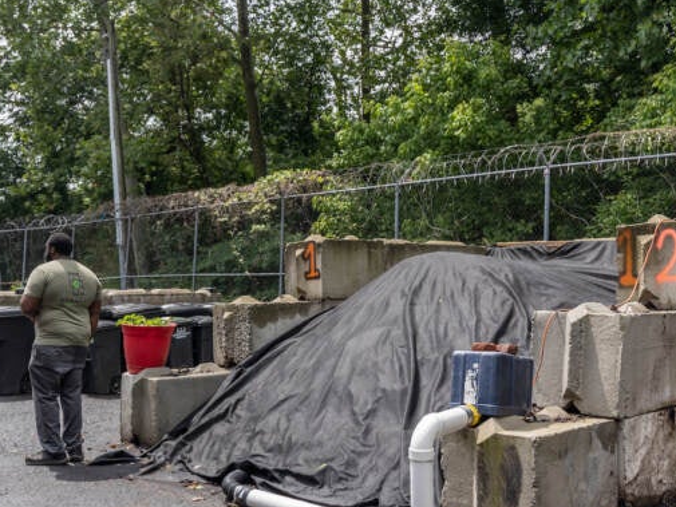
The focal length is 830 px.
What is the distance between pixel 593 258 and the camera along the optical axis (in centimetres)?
896

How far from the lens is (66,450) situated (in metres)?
7.08

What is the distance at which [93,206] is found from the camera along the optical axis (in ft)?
84.6

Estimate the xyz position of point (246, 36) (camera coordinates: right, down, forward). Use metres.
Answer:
(-2.83, -6.74, 25.82)

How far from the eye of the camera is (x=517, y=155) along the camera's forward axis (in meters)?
14.9

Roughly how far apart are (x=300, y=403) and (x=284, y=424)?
0.75 ft

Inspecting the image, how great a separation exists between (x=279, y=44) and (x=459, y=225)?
1711 centimetres

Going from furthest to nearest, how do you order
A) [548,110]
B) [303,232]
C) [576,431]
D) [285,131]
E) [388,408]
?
[285,131]
[548,110]
[303,232]
[388,408]
[576,431]

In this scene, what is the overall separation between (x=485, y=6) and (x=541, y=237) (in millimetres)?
12188

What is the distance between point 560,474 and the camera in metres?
4.81

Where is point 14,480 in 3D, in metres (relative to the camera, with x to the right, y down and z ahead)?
(-2.52, 1.77, 6.38)

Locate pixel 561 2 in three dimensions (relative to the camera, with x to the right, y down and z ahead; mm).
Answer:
(4907, -5525, 18362)

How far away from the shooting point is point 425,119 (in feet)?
58.8

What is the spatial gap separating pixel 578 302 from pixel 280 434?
2.71 m

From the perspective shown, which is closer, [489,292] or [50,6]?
[489,292]

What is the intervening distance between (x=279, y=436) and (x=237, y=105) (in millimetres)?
23670

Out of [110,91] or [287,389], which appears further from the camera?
[110,91]

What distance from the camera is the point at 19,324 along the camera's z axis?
10.6 metres

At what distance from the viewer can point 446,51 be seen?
62.4 feet

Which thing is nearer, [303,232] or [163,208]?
[303,232]

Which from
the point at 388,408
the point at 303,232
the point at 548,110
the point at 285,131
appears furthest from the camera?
the point at 285,131

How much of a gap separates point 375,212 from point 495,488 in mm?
8518

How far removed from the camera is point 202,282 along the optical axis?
1755cm
